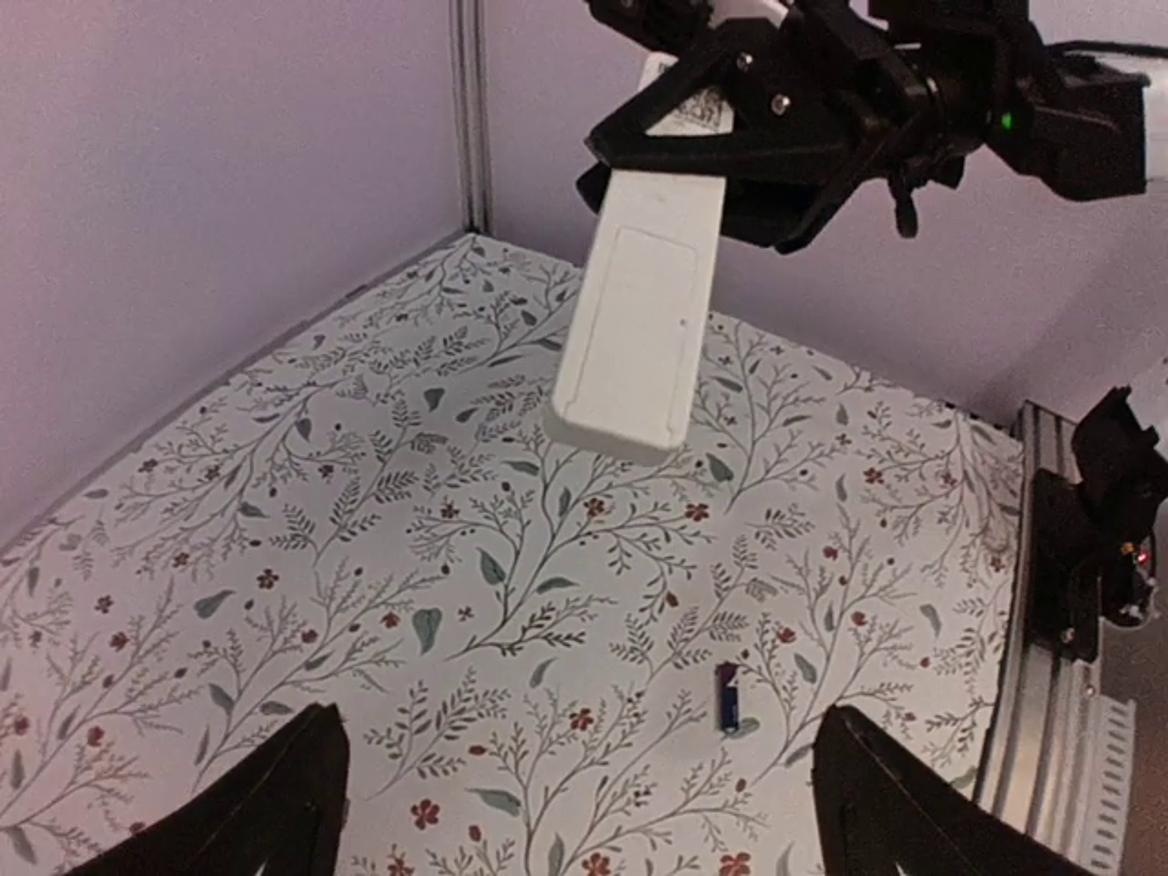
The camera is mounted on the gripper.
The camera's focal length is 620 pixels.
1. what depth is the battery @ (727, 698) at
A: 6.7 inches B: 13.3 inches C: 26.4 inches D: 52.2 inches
B: 13.3 inches
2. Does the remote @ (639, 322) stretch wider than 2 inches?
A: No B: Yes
A: No
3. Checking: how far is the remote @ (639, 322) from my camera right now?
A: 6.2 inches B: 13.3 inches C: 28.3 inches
A: 6.2 inches
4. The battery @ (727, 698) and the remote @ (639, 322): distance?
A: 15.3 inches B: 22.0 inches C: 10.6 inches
C: 10.6 inches
